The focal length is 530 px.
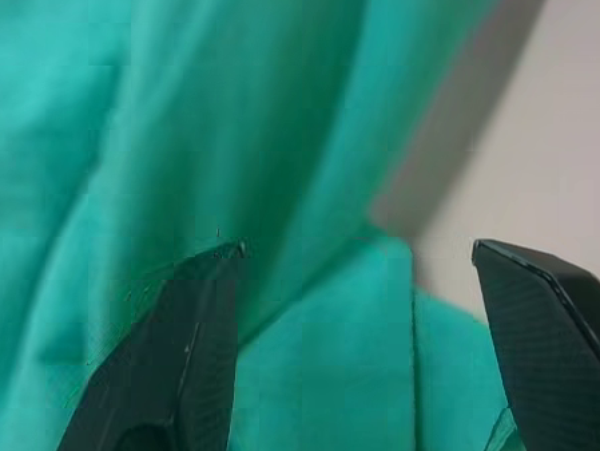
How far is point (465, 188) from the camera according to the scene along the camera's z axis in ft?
0.525

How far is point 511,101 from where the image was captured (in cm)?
16.2

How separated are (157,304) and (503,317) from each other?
57 millimetres

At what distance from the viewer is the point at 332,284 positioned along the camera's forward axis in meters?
0.127

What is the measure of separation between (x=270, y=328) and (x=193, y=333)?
5.6 centimetres

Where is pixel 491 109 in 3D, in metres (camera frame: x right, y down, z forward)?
(0.060, -0.036, 0.163)

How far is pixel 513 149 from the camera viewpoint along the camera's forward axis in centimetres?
15.8

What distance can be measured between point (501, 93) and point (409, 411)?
0.101 meters

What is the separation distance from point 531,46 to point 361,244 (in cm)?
9.0

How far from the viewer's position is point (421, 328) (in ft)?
0.423

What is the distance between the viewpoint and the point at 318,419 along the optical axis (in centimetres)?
12.2

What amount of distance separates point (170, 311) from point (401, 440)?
0.072m

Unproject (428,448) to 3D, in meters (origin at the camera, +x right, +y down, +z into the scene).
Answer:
(0.029, 0.051, 0.120)

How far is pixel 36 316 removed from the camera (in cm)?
11.3

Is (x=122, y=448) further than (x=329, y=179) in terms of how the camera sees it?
No

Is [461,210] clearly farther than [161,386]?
Yes

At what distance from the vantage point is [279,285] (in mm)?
123

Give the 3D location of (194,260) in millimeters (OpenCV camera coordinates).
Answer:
(-17, 6, 85)

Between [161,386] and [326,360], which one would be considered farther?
[326,360]

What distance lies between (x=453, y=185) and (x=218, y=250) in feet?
0.315

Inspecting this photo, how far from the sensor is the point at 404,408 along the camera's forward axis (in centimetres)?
12.2
